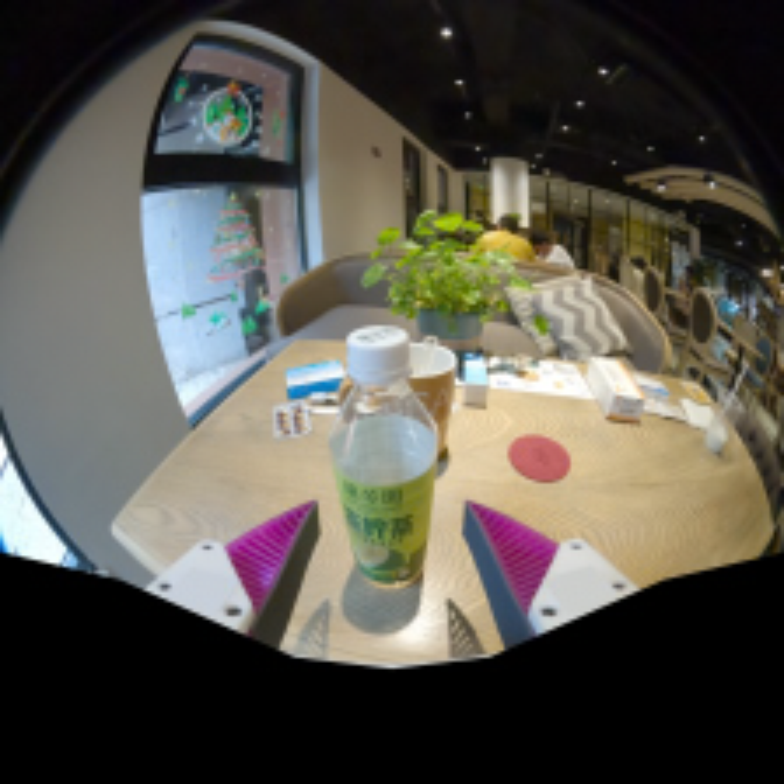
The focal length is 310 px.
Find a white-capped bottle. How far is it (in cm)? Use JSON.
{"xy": [386, 463], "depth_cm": 15.2}
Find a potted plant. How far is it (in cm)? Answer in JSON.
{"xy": [446, 274], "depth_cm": 49.1}
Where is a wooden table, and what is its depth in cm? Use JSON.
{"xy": [211, 491], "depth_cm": 31.6}
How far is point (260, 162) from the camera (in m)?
1.116
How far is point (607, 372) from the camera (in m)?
0.463
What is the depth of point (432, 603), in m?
0.212
